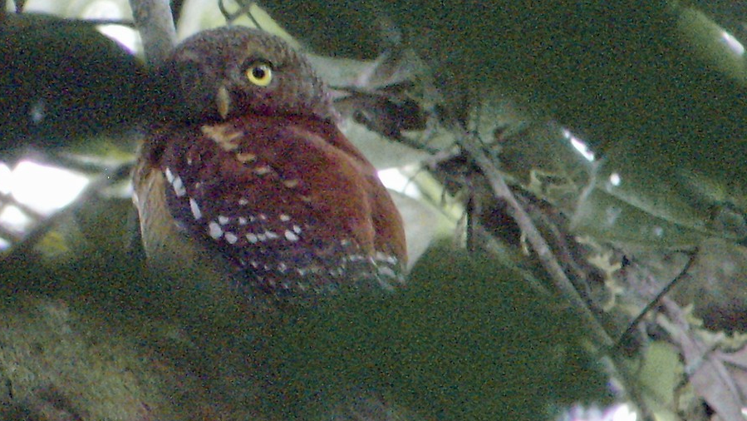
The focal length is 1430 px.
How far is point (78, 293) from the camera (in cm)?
32.0
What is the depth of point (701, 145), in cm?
29.9
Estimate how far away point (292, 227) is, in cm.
64.3
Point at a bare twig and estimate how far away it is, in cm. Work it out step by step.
Location: (532, 234)
Edge pixels: (454, 124), (607, 346)
Size in pixels = √((607 − 454)² + (346 − 124)²) = 270 px
Real size ≈ 12.1 cm
Distance = focal length × real size / size in pixels = 1430 × 12.1 / 270 = 64.1 cm
